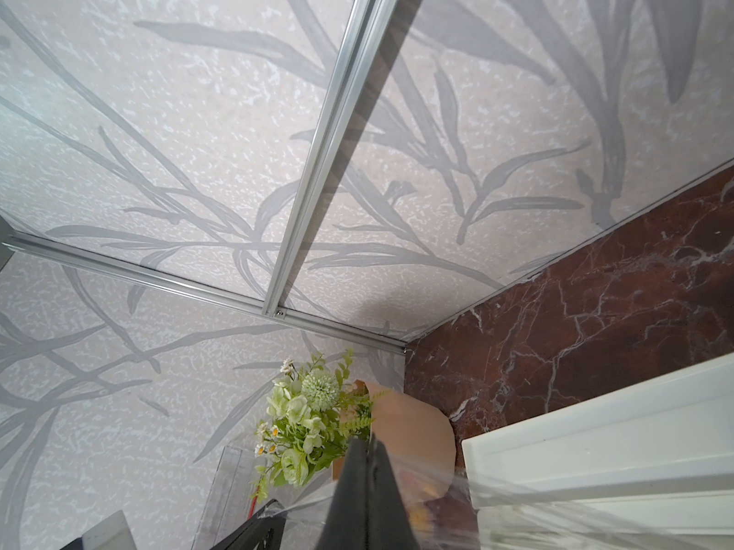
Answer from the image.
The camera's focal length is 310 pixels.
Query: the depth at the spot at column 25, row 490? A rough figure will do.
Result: ~54 centimetres
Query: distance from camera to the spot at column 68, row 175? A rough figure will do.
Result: ~49 centimetres
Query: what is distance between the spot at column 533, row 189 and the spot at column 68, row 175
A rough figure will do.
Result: ~70 centimetres
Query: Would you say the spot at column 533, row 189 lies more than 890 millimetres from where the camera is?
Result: nope
